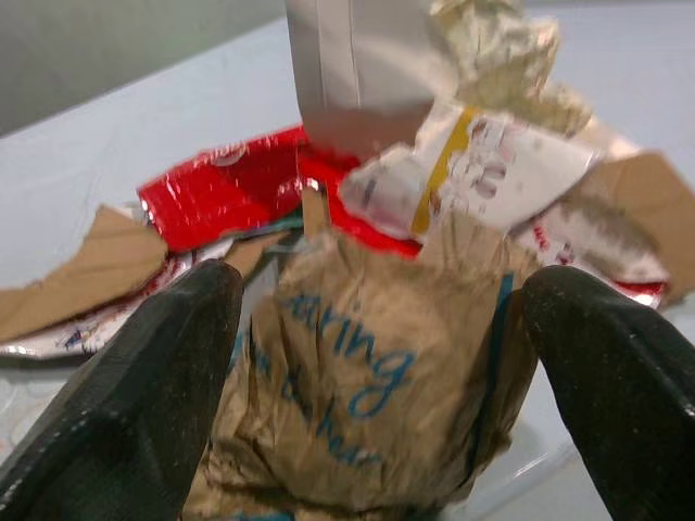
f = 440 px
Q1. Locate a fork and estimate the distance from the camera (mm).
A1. not in frame

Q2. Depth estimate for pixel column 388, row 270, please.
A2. ~102mm

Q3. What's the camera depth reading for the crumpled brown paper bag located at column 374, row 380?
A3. ~97mm

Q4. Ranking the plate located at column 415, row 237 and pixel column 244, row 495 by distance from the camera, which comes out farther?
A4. no plate visible

